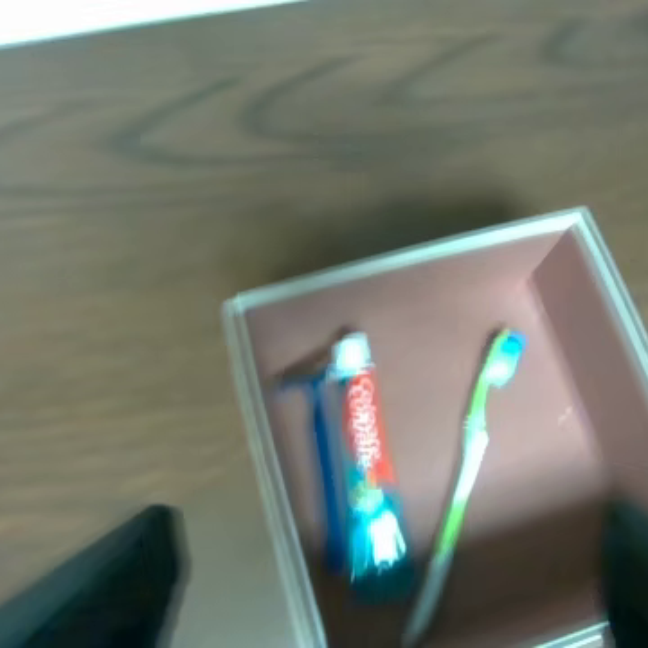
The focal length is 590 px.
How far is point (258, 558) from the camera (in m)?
0.332
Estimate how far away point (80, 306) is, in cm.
37.1
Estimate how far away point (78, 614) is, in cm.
7.1
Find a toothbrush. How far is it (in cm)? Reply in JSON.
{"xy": [508, 342], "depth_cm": 37.3}
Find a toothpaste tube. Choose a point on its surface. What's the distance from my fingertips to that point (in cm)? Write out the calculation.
Where the fingertips would meet: at (370, 532), depth ≈ 9.5 cm
Toothpaste tube: at (380, 566), depth ≈ 32.4 cm
Forward = object depth - fingertip depth = 32.4 - 9.5 = 22.9 cm
Right of the fingertips ≈ 0.4 cm
Down from the fingertips ≈ 10.0 cm
Distance = √(forward² + right² + down²) = √(22.9² + 0.4² + 10.0²) = 25.0 cm
